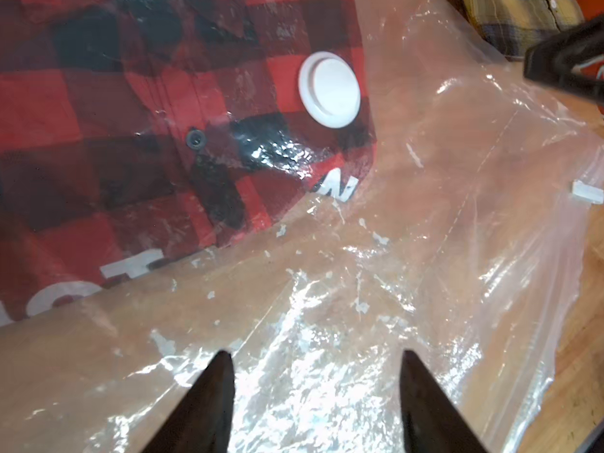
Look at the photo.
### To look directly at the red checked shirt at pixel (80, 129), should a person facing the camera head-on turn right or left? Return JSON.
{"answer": "right"}

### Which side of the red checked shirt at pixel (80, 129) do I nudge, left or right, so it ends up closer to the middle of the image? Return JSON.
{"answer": "left"}

